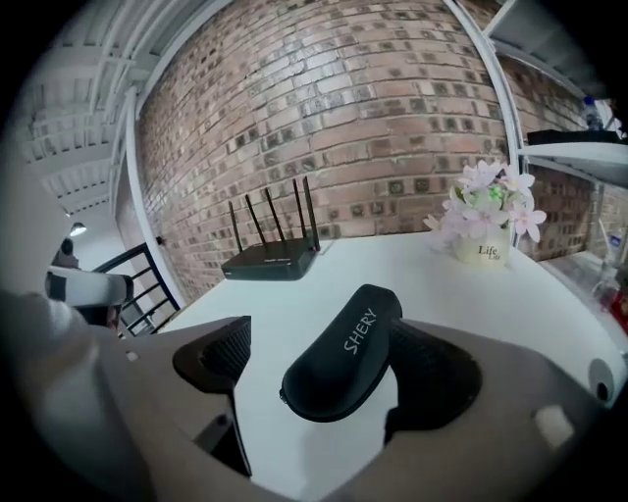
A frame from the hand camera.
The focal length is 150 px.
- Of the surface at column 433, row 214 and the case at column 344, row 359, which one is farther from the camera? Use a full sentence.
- Between the case at column 344, row 359 and the surface at column 433, row 214, the greater distance from the camera belongs to the surface at column 433, row 214.
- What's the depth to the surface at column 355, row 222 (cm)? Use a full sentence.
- The camera sees the surface at column 355, row 222 at a depth of 46.6 cm.
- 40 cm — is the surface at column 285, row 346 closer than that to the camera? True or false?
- true
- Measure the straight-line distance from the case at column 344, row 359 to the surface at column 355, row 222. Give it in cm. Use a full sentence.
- As the crow flies, the case at column 344, row 359 to the surface at column 355, row 222 is 42.2 cm.
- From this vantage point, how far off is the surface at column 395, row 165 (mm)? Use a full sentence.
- The surface at column 395, row 165 is at a depth of 360 mm.
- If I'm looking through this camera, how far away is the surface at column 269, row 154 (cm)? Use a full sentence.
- From the viewpoint of this photo, the surface at column 269, row 154 is 46.3 cm away.
